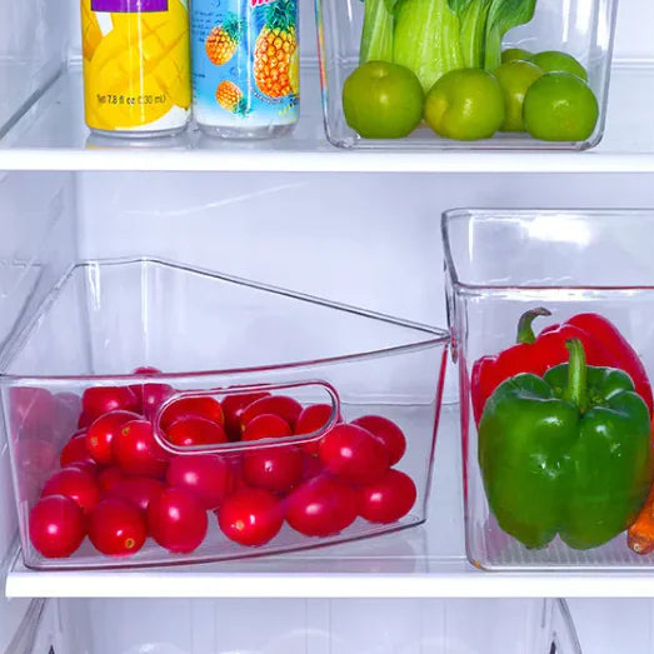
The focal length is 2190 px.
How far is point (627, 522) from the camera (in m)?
1.01
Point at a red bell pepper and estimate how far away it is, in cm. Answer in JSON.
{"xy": [558, 354], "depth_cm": 103.7}
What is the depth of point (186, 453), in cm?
100.6
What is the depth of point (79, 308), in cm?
115.6
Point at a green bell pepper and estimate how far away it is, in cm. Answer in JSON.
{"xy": [567, 454], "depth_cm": 99.2}
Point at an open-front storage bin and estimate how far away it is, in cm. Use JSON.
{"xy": [206, 383], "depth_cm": 100.5}
